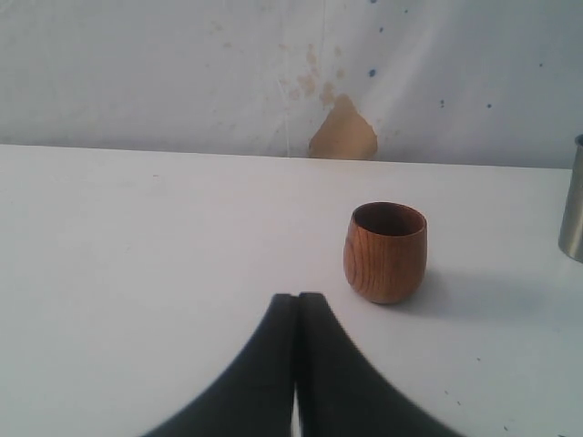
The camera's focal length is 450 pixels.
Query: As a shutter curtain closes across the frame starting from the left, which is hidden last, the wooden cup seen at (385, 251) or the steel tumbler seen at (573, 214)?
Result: The steel tumbler
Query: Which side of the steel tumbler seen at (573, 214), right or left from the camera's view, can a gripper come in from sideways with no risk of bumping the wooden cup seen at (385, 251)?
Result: Right
